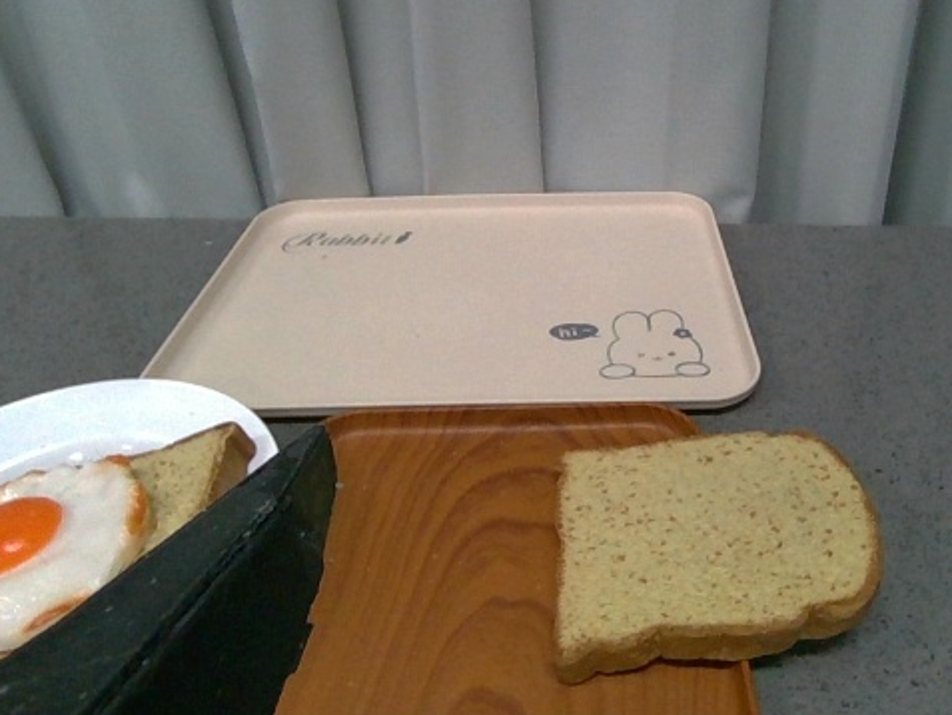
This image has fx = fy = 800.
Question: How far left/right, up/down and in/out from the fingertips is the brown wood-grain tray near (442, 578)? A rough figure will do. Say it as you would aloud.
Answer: Seventy-three millimetres to the left, two hundred thirty-eight millimetres down and one hundred sixty-eight millimetres forward.

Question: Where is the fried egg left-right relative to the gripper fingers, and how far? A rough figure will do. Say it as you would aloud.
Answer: Two hundred forty millimetres to the left.

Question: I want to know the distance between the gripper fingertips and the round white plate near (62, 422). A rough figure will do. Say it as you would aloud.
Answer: Four hundred forty-four millimetres.

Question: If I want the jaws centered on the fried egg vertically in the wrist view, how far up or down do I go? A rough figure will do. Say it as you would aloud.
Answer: One hundred ninety-two millimetres down.

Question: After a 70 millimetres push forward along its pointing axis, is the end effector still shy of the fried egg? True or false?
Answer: True.

